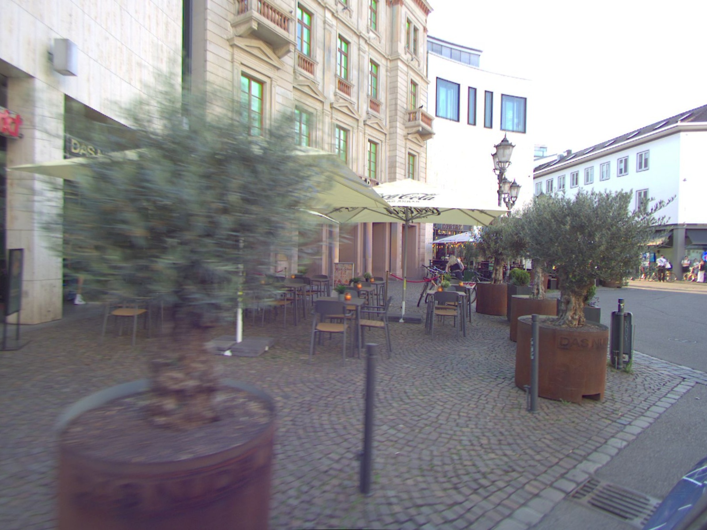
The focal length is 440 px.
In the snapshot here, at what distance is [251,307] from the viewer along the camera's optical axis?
34.5ft

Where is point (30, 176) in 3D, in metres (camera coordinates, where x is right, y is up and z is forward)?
(-1.17, 0.31, 1.57)

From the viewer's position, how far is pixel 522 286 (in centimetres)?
931

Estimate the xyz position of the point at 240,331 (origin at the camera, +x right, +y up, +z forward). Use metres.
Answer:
(-2.01, -1.15, 7.79)

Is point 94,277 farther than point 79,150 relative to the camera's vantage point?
No

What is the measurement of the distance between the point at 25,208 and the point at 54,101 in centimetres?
61

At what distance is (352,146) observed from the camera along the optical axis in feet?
6.31

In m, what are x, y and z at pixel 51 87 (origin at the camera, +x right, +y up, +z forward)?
(-1.22, 0.69, 1.75)

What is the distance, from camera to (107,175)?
176cm

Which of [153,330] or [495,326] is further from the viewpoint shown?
[495,326]

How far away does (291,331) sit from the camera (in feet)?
26.1

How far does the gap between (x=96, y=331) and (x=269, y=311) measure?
310 centimetres

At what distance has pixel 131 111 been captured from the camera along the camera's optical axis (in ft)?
5.86

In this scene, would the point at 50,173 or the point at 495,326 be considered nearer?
the point at 50,173

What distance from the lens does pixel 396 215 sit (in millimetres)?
9902

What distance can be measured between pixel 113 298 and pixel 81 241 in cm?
24

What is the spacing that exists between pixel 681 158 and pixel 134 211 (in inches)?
1633

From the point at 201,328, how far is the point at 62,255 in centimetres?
604

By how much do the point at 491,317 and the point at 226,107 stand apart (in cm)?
960

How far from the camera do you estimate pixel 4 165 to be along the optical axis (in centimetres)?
154

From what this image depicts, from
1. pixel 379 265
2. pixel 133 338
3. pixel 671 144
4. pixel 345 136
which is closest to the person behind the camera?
pixel 345 136

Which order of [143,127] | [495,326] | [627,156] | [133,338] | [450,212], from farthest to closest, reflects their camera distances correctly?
[627,156] > [450,212] > [495,326] > [133,338] > [143,127]

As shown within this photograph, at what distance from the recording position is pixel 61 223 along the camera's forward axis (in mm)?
1566
